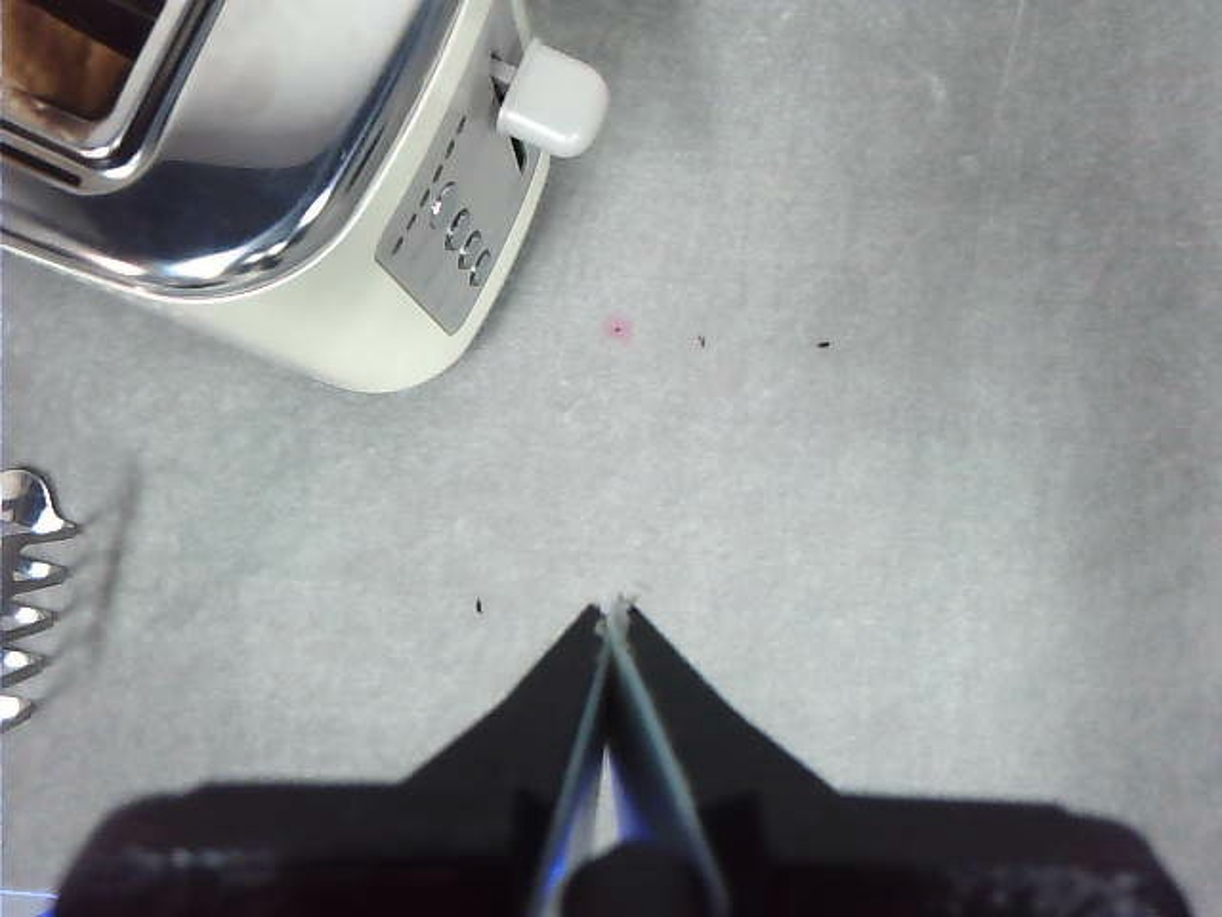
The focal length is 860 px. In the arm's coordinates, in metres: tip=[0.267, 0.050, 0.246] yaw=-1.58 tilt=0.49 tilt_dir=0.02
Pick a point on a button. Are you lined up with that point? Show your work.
Button: pixel (472, 243)
Spot straight below the gripper: (631, 581)
Offset right in the image ≈ -0.053 m
Offset up in the image ≈ 0.113 m
Image right, in the arm's axes = (cos(yaw), sin(yaw)) = (cos(-1.58), sin(-1.58)) = (-0.009, -1.000)
Image up, in the arm's axes = (-sin(yaw), cos(yaw)) = (1.000, -0.009)
Move = offset right · image right + offset up · image up = -0.053 · (-0.009, -1.000) + 0.113 · (1.000, -0.009) = (0.113, 0.052) m
Target = tip + move = (0.267, 0.050) + (0.113, 0.052) = (0.380, 0.102) m
Length of the move = √(0.113² + 0.052²) = 0.124 m
Lined up (within 0.02 m)? 0.124 ≥ 0.02, so no
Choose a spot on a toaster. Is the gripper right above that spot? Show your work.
Toaster: pixel (302, 176)
Spot straight below the gripper: (631, 581)
Offset right in the image ≈ -0.072 m
Offset up in the image ≈ 0.091 m
Image right, in the arm's axes = (cos(yaw), sin(yaw)) = (cos(-1.58), sin(-1.58)) = (-0.009, -1.000)
Image up, in the arm's axes = (-sin(yaw), cos(yaw)) = (1.000, -0.009)
Move = offset right · image right + offset up · image up = -0.072 · (-0.009, -1.000) + 0.091 · (1.000, -0.009) = (0.092, 0.071) m
Target = tip + move = (0.267, 0.050) + (0.092, 0.071) = (0.359, 0.121) m
Length of the move = √(0.092² + 0.071²) = 0.116 m
Lined up (within 0.02 m)? 0.116 ≥ 0.02, so no
